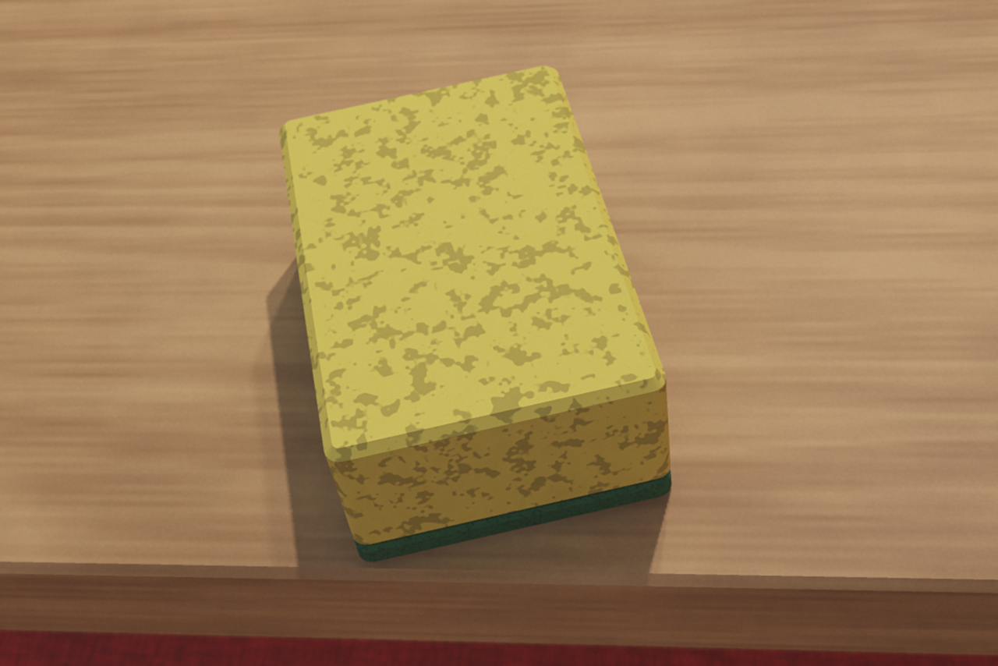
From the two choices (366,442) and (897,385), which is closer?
(366,442)

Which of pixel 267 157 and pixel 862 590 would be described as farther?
pixel 267 157

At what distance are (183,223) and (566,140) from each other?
119 mm

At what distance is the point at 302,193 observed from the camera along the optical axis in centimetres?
35.9

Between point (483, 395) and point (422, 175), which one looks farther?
point (422, 175)

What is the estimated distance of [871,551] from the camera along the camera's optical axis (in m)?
0.322

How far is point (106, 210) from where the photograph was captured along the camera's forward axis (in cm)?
42.5

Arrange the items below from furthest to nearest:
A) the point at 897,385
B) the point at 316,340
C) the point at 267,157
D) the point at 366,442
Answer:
the point at 267,157 > the point at 897,385 > the point at 316,340 > the point at 366,442

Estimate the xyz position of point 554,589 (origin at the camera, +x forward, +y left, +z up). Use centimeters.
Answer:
(33.0, -1.2, -5.6)

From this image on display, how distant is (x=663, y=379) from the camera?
0.310 m

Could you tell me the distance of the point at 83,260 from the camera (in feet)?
1.352

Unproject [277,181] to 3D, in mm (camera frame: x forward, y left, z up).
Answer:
(424, 63, 43)

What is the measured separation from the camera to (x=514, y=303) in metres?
0.327

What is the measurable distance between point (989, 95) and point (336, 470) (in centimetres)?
21.9

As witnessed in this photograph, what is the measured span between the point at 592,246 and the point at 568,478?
2.06 inches

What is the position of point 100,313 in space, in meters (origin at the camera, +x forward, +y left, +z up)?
(0.397, 0.106, 0.005)

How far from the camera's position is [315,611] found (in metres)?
0.347

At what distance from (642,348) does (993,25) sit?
7.39 inches

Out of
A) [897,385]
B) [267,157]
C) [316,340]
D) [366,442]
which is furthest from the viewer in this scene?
[267,157]

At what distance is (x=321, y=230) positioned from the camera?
35.0 centimetres

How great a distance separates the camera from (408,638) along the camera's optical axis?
1.155 ft

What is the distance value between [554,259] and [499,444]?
47 mm

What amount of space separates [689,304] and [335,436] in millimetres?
109
